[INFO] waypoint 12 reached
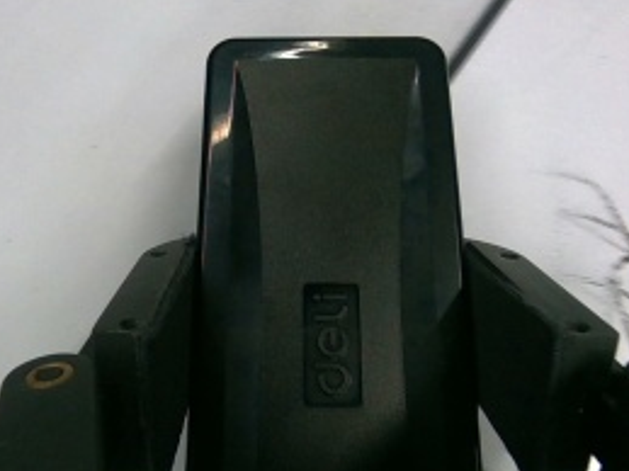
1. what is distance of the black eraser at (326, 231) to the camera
8.4 centimetres from the camera.
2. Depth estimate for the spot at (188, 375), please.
It's roughly 7.9 centimetres from the lens.
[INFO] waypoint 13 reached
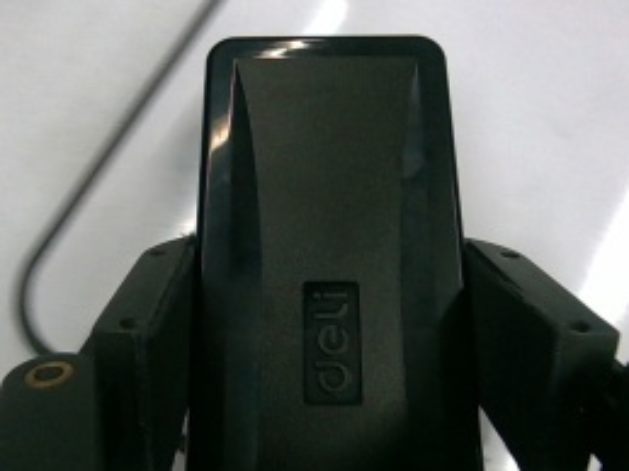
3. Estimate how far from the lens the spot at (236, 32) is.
Somewhere near 14.6 centimetres.
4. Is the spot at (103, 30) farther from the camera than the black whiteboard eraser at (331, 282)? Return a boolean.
True
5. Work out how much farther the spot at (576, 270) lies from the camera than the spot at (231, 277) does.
My estimate is 4.5 centimetres.
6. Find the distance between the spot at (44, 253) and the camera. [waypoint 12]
14.1 centimetres, roughly.
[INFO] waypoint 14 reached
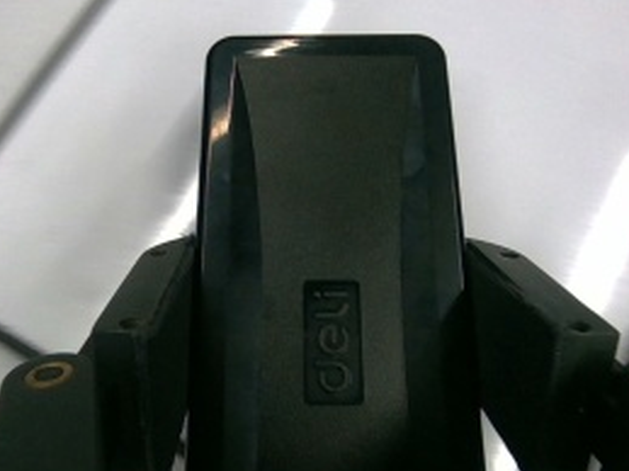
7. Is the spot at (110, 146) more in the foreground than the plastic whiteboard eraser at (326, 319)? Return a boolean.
False
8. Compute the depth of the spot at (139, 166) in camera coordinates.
Approximately 13.4 centimetres.
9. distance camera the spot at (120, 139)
13.6 centimetres, roughly.
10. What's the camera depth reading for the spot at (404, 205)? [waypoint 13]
That's 8.7 centimetres.
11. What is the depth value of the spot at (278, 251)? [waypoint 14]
Around 8.3 centimetres.
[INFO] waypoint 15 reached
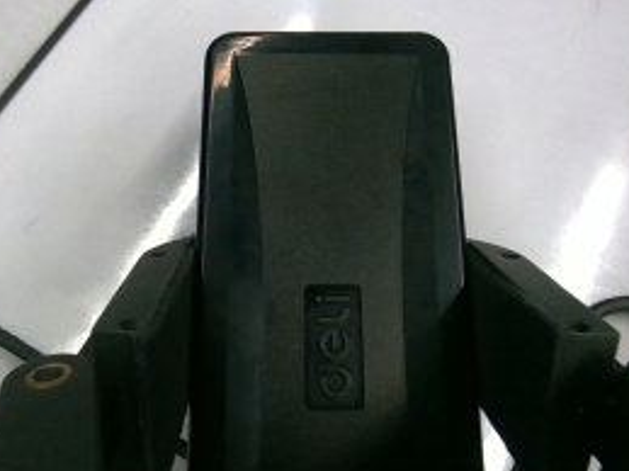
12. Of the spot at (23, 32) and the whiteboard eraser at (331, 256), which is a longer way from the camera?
The spot at (23, 32) is farther.
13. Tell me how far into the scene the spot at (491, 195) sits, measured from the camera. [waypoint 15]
14.1 centimetres or so.
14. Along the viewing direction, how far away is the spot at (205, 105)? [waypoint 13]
It's roughly 9.3 centimetres from the lens.
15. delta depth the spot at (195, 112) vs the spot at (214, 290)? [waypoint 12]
Looks like 6.8 centimetres.
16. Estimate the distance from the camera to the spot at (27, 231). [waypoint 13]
Depth: 13.3 centimetres.
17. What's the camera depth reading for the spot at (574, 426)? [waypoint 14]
Depth: 6.8 centimetres.
